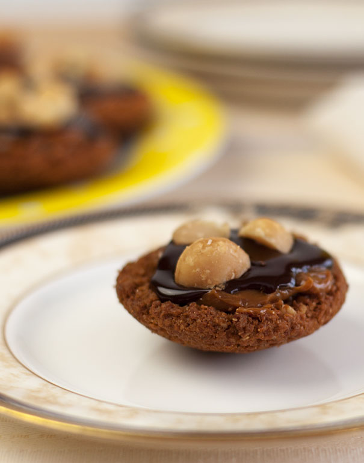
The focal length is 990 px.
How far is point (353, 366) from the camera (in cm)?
26.4
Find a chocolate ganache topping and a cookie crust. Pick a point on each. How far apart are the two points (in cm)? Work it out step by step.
Chocolate ganache topping: pixel (258, 274), depth ≈ 25.8 cm
Cookie crust: pixel (221, 322), depth ≈ 25.2 cm
Difference across the image ≈ 1.5 cm
Depth difference = 25.8 - 25.2 = 0.6 cm
Distance = √(difference across the image² + depth difference²) = √(1.5² + 0.6²) = 1.6 cm
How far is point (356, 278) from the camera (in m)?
0.307
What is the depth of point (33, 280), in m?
0.305
